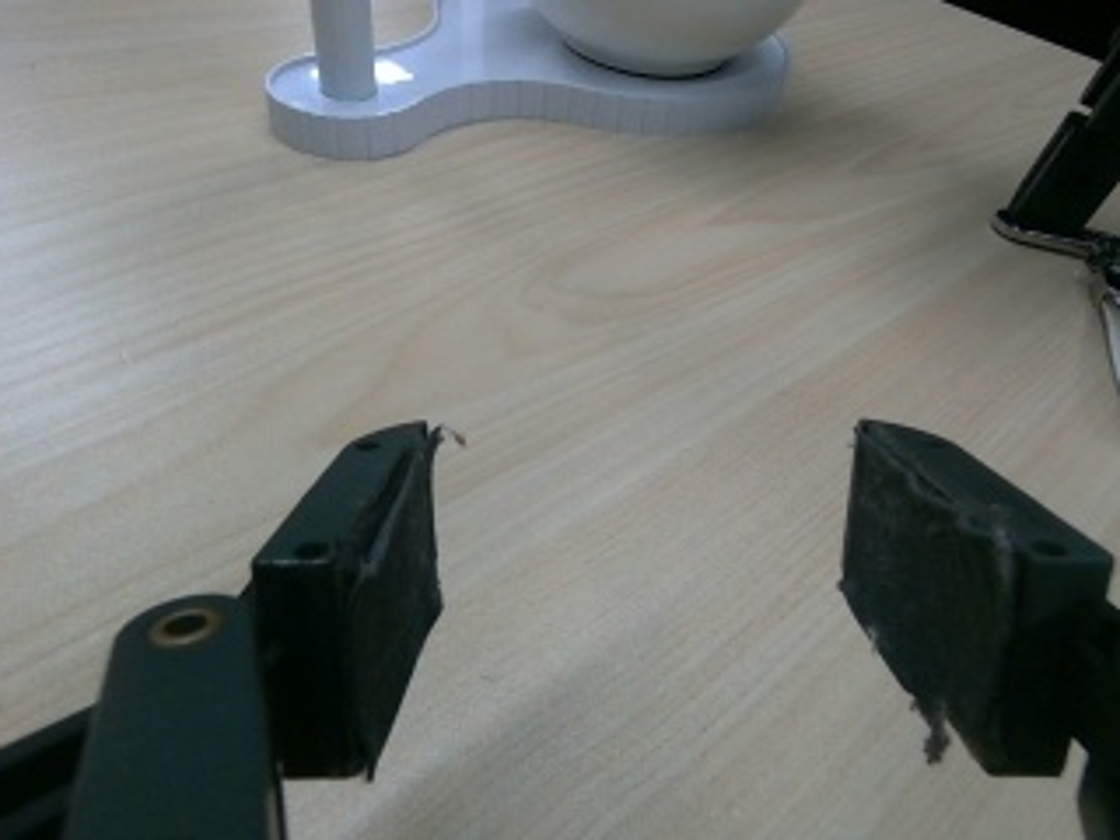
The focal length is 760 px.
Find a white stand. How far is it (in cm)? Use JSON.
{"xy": [362, 99], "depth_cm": 27.0}
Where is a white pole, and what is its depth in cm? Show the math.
Location: (348, 54)
Opposite edges: (318, 51), (374, 48)
Span in the image = √((374 − 318)² + (51 − 48)²) = 56 px
Physical span ≈ 1.9 cm
Distance = focal length × physical span ÷ span in the image = 760 × 1.9 ÷ 56 = 25.8 cm
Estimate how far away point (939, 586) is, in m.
0.080
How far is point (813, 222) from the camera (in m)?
0.277
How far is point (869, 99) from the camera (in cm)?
36.8
